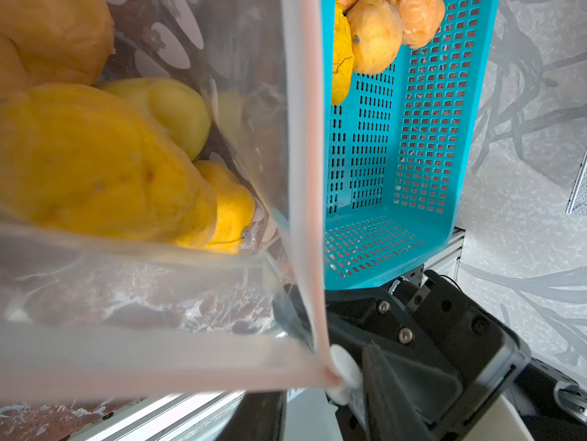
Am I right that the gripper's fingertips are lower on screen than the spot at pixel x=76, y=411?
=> no
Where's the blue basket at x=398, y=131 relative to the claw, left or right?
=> right
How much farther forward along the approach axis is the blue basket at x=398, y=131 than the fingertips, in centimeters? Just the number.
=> 33.7
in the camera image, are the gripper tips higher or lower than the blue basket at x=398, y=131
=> lower
